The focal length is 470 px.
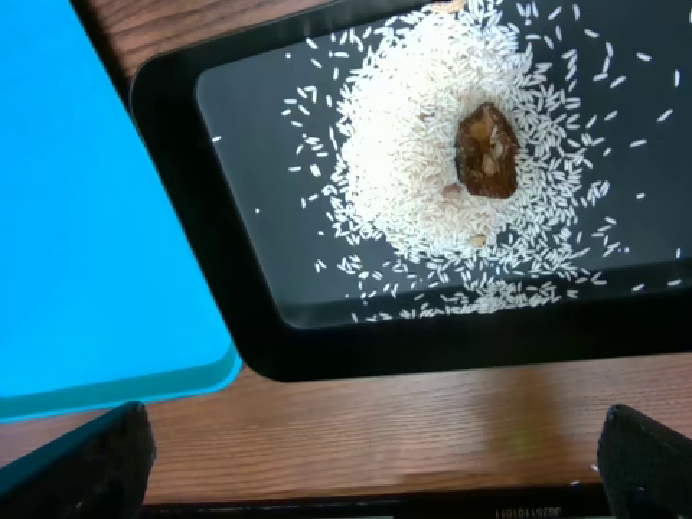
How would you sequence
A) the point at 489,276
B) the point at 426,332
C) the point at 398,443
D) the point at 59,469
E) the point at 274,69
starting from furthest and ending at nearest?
the point at 398,443
the point at 426,332
the point at 489,276
the point at 274,69
the point at 59,469

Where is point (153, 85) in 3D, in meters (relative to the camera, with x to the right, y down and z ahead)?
(-0.091, -0.082, 0.226)

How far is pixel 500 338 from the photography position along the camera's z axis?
263 millimetres

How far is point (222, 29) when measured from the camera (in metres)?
0.236

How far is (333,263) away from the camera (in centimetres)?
28.2

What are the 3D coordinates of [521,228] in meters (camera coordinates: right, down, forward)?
(0.094, -0.017, 0.245)

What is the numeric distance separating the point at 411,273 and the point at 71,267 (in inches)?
9.25

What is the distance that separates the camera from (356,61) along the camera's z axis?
22.5 centimetres

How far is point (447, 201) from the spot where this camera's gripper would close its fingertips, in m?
0.171

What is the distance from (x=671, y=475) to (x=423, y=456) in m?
0.296

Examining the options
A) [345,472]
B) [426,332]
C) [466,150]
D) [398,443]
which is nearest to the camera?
[466,150]

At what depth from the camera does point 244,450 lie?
386 mm

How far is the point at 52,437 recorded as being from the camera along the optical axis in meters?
0.436

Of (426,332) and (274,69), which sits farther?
(426,332)

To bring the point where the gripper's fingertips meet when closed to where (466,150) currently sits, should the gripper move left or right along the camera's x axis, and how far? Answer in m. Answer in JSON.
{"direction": "right", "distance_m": 0.050}

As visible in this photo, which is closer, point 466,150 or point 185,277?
point 466,150

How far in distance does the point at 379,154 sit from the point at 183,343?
7.97 inches

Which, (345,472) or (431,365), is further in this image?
(345,472)

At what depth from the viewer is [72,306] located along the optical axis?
0.350 metres

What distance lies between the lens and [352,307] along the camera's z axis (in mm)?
295

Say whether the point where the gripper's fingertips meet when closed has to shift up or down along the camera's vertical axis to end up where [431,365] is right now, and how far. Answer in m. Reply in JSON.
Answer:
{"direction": "down", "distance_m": 0.026}

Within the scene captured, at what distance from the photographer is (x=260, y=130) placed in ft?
0.831

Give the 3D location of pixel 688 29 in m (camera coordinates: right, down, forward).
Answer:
(0.146, -0.098, 0.188)

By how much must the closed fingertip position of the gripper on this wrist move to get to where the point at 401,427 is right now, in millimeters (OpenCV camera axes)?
(35, 87, 241)

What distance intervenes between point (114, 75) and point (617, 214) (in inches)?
10.93

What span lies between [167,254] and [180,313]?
0.046 metres

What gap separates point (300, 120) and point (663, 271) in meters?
0.209
